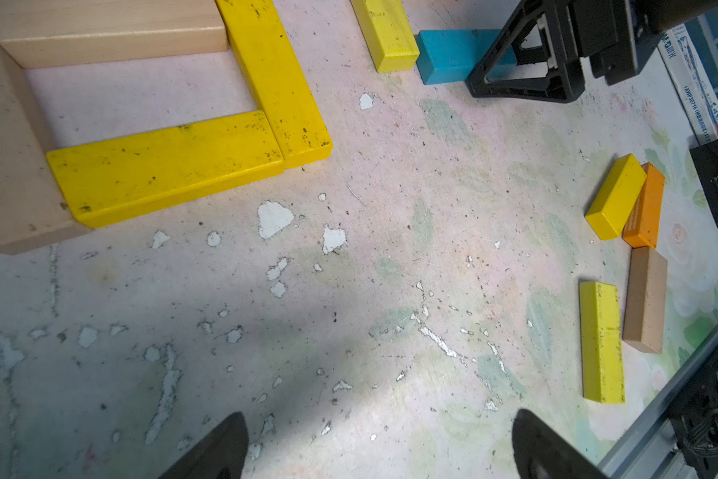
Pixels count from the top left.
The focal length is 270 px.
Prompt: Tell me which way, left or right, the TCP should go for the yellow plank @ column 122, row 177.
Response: Hmm, left.

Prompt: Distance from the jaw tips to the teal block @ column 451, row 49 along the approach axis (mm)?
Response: About 179 millimeters, forward only.

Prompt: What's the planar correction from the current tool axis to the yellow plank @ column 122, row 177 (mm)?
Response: Shift 111 millimeters left and 65 millimeters up.

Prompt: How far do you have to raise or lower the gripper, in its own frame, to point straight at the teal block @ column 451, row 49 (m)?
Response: Move the gripper 0.126 meters up.

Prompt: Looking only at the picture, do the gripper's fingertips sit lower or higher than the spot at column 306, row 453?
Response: In the picture, the gripper's fingertips appear higher than the spot at column 306, row 453.

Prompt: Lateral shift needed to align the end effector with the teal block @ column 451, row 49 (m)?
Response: 0.053 meters right, approximately.

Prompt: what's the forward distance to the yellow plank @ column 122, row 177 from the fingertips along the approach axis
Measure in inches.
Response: Estimated 2.3 inches.

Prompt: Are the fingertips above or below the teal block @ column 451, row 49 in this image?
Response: In the image, the fingertips are below the teal block @ column 451, row 49.

